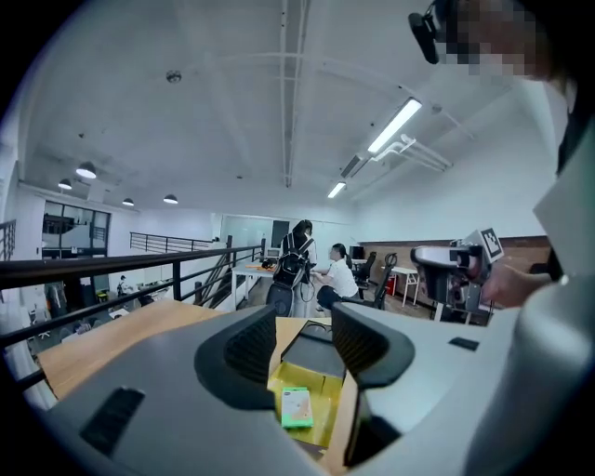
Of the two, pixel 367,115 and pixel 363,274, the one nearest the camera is pixel 367,115.
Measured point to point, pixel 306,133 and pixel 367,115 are 1.3 m apart.
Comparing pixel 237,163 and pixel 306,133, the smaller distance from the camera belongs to pixel 306,133.
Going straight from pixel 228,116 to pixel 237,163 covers 1.9 m.
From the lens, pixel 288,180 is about 4.8 m away.
